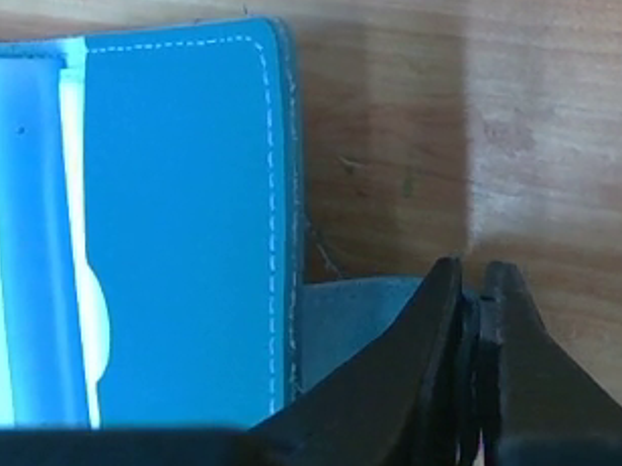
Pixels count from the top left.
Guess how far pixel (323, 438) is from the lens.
The depth is 0.079 m.
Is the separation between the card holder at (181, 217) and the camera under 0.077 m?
no
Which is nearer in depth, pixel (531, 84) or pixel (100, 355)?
The closer one is pixel (531, 84).
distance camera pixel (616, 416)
Maybe 0.081 m.
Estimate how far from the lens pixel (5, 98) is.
Its depth is about 0.173 m.
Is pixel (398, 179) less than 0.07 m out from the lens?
no
